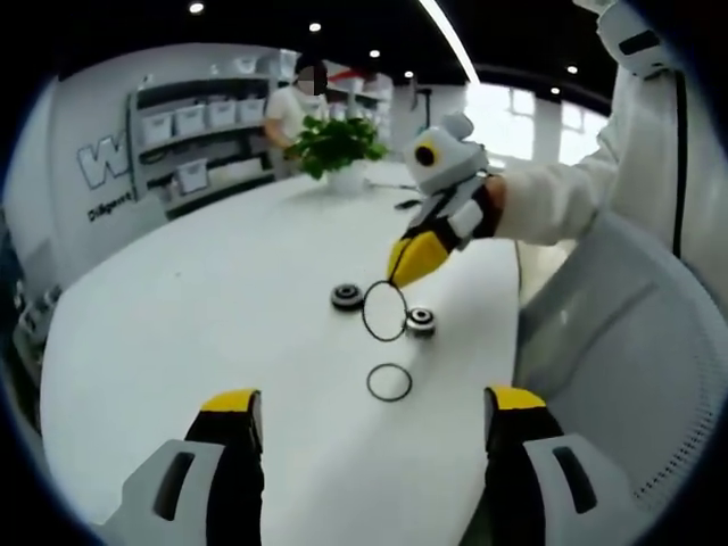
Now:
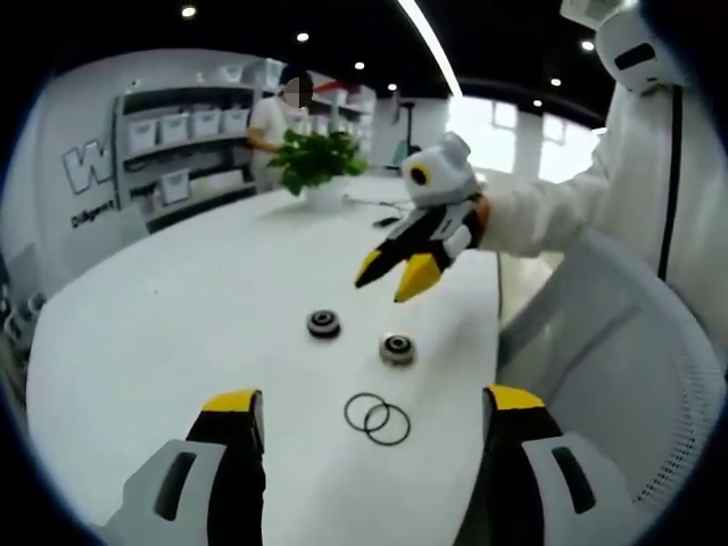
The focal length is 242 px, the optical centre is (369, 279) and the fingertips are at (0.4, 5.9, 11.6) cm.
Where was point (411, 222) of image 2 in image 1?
[432, 205]
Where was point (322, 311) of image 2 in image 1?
[346, 284]
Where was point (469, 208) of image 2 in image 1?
[477, 184]
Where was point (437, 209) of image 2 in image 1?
[448, 190]
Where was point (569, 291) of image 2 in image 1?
[586, 272]
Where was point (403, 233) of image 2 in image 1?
[427, 217]
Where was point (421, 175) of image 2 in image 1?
[428, 154]
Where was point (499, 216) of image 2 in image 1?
[516, 197]
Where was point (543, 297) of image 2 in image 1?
[560, 277]
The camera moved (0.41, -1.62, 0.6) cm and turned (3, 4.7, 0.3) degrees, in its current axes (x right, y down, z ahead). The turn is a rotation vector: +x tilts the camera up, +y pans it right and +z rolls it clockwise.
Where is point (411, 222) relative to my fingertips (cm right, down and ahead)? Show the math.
In image 1: (432, 205)
Lens distortion: small
Without the rotation = (432, 205) rotated by (-3, -4.7, -0.3) degrees = (410, 220)
Parallax in y = 220 - 222 = -2 px, too small to triangulate
Estimated depth: about 28.4 cm
Right of the camera: about 5.0 cm
Down from the camera: about -6.9 cm
From the fingertips = (right, down, depth) - fingertips = (5.0, -6.9, 28.4) - (0.4, 5.9, 11.6) = (4.6, -12.8, 16.8) cm
Would the fingertips close on that exact spot? no
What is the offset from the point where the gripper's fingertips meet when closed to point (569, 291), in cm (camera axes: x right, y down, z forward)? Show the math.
In image 1: (586, 272)
Lens distortion: too large to triangulate
Estimated depth: about 21.3 cm
Right of the camera: about 23.5 cm
Down from the camera: about 1.4 cm
From the fingertips = (right, down, depth) - fingertips = (23.5, 1.4, 21.3) - (0.4, 5.9, 11.6) = (23.1, -4.5, 9.7) cm
Would the fingertips close on that exact spot? no
